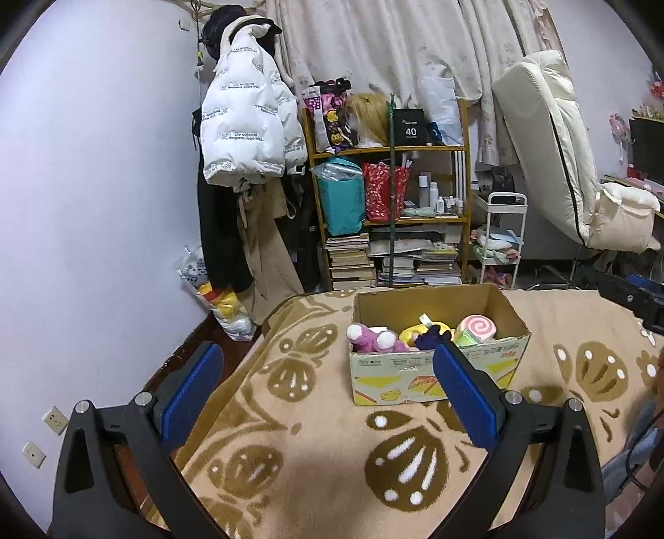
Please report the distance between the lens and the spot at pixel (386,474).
Its depth is about 23.4 cm.
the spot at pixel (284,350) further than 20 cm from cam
yes
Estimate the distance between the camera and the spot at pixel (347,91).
Its depth is about 101.4 cm.
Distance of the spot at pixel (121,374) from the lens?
70.0 cm, roughly.
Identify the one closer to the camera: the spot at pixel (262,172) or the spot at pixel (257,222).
Should be the spot at pixel (262,172).
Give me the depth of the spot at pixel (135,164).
Roughly 76.4 cm from the viewpoint.
